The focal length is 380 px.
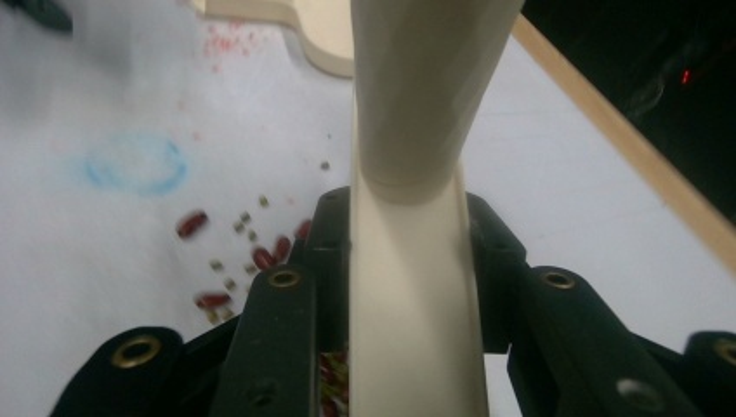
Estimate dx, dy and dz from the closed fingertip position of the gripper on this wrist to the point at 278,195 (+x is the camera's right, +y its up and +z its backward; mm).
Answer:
(-60, 14, -107)

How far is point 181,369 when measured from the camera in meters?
0.059

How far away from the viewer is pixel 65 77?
22.9cm

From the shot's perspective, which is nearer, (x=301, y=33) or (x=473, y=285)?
(x=473, y=285)

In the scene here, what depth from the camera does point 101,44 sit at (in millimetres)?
254

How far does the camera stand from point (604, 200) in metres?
0.302

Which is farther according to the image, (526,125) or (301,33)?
(526,125)

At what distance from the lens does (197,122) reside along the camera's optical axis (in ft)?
0.774

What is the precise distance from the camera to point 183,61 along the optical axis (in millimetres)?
265

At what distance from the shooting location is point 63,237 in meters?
0.174

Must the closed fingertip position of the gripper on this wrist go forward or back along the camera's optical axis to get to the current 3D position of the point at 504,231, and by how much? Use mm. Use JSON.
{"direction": "back", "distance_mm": 27}

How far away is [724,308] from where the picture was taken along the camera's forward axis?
26.6 cm

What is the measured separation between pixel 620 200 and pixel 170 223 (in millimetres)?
329

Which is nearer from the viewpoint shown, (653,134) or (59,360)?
(59,360)

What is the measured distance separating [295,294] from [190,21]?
30.4cm

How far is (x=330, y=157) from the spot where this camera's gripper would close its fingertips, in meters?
0.146

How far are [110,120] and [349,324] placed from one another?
218 millimetres

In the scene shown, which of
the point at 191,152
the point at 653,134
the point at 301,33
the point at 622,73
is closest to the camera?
the point at 191,152

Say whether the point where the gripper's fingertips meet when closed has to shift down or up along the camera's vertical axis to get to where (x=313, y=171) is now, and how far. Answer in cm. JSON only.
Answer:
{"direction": "up", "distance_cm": 3.0}

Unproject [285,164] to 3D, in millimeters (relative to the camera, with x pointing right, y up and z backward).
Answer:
(-51, 27, -235)

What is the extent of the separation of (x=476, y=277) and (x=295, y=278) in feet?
0.126

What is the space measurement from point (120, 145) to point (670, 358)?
9.80 inches

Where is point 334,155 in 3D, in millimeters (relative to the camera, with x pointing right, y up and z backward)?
(-22, 35, -250)

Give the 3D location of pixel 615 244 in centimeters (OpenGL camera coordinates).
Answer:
(18.2, -2.6, -27.5)

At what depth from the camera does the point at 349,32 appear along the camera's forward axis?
0.343 meters

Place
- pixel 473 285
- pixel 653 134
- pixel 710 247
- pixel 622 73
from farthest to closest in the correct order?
pixel 653 134
pixel 622 73
pixel 710 247
pixel 473 285

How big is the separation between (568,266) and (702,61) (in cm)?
173.8
